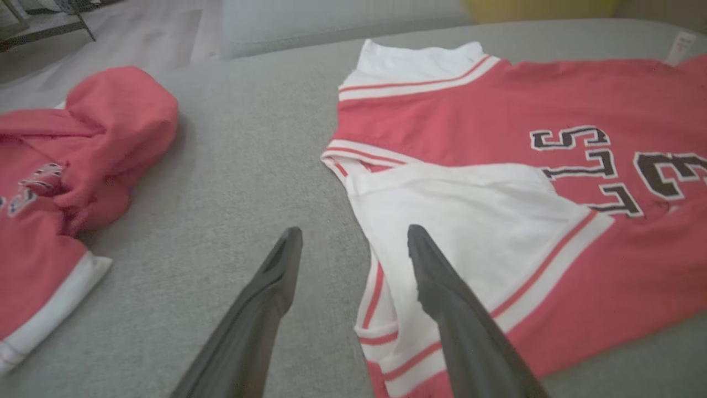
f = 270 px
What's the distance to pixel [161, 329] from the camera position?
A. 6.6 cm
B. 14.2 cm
B.
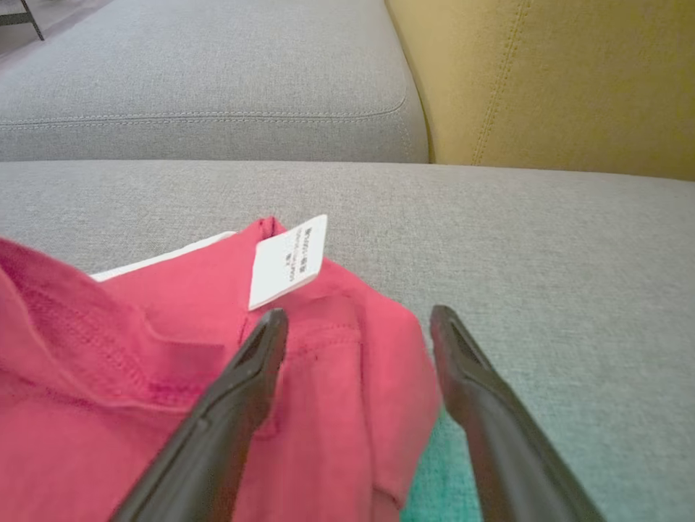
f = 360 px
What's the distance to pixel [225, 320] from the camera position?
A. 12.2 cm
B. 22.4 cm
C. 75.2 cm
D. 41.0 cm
A.
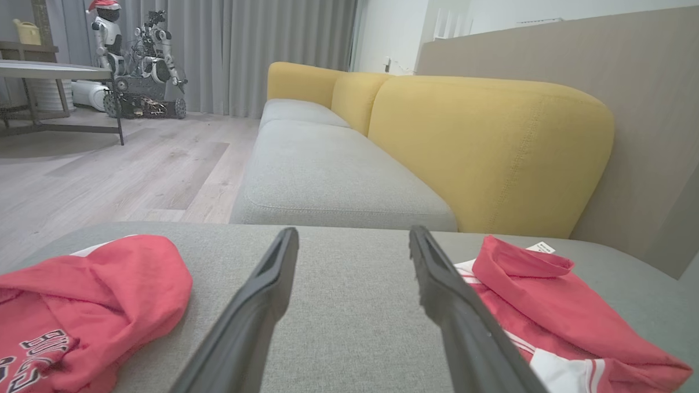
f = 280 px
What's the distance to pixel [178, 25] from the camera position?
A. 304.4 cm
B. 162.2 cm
A.
